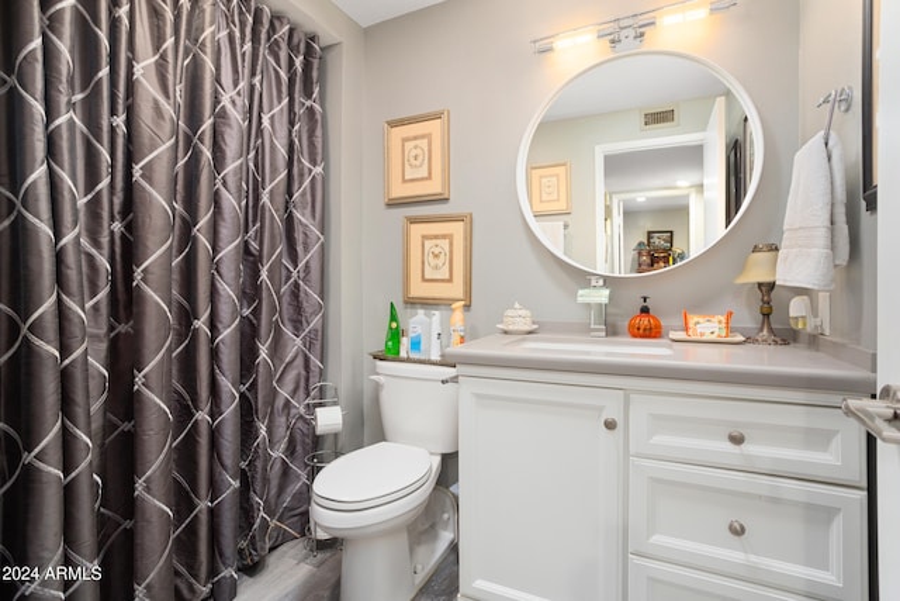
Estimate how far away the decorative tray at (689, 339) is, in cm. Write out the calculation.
Endpoints: (668, 336), (746, 339)
Actual size ≈ 27.3 cm
Apparent size = √((746 - 668)² + (339 - 336)²) = 78 px
Focal length ≈ 420 px
Distance = focal length · actual size / apparent size = 420 · 27.3 / 78 = 147.0 cm
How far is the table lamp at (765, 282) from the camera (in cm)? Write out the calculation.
Endpoints: (755, 244), (765, 344)
Actual size ≈ 33.8 cm
Apparent size = √((765 - 755)² + (344 - 244)²) = 100 px
Distance = focal length · actual size / apparent size = 420 · 33.8 / 100 = 142.0 cm
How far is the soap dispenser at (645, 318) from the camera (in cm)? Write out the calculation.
Endpoints: (645, 295), (645, 339)
Actual size ≈ 16.4 cm
Apparent size = 339 - 295 = 44 px
Distance = focal length · actual size / apparent size = 420 · 16.4 / 44 = 156.5 cm
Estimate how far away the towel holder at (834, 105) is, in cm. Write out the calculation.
Endpoints: (853, 90), (823, 139)
Actual size ≈ 15.2 cm
Apparent size = √((853 - 823)² + (139 - 90)²) = 57 px
Distance = focal length · actual size / apparent size = 420 · 15.2 / 57 = 112.0 cm
